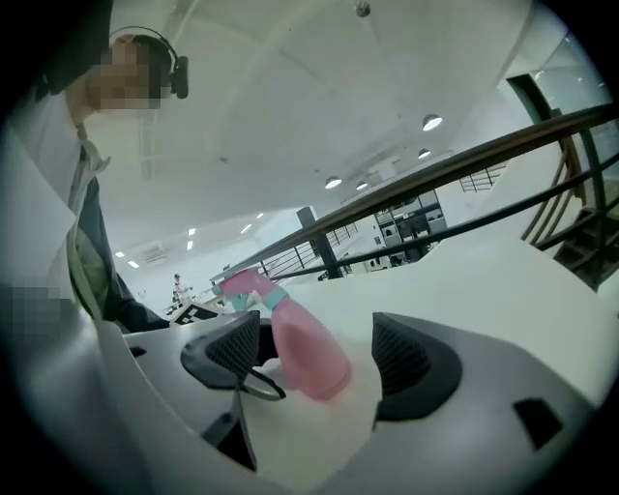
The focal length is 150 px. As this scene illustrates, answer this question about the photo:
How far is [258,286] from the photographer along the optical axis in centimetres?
16.9

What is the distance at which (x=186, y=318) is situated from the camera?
0.165 meters

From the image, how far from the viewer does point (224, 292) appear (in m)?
0.164

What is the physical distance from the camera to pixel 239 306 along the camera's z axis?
0.169m

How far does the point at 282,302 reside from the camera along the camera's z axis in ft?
0.552
